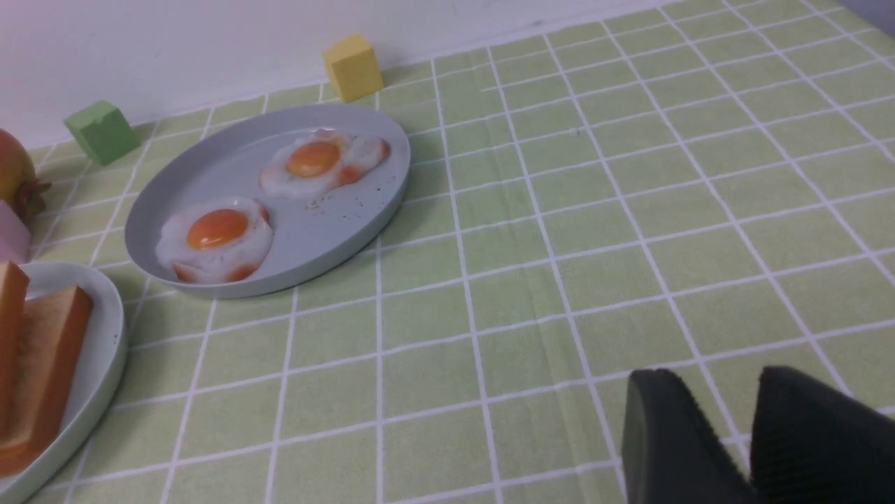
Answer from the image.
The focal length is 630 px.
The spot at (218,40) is 50mm above the work surface.
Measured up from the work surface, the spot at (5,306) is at 42mm.
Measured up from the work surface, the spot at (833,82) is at 0mm.
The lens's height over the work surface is 237mm.
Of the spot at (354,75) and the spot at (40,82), the spot at (40,82) is higher.
